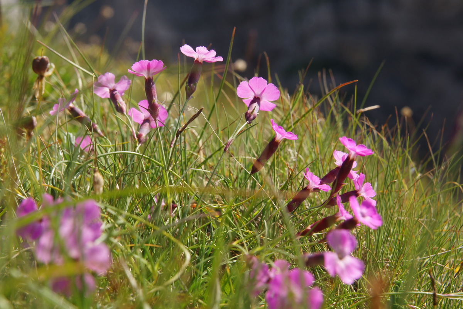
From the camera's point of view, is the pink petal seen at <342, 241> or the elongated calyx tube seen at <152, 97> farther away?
The elongated calyx tube
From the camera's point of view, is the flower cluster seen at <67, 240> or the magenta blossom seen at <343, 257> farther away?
The magenta blossom
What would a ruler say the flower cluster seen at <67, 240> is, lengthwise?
~4.1 centimeters
